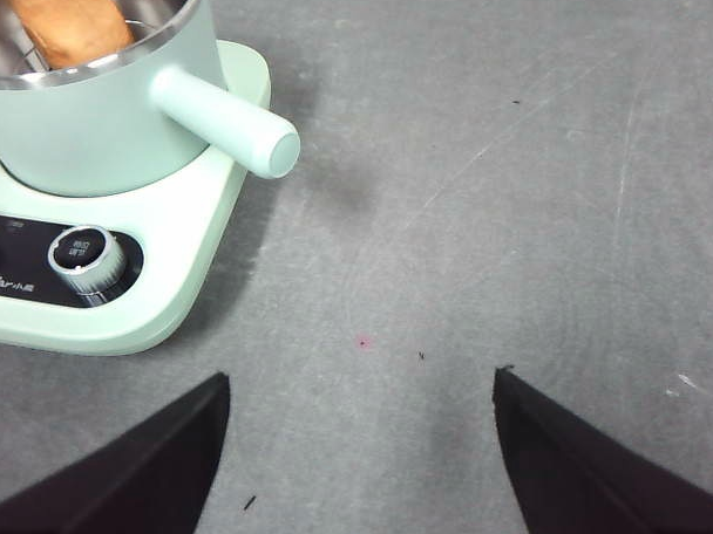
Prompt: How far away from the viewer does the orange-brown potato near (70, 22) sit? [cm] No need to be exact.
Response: Roughly 28 cm from the viewpoint.

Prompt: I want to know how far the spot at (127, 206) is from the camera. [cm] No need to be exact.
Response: Close to 32 cm.

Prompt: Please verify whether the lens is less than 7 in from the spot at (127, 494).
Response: yes

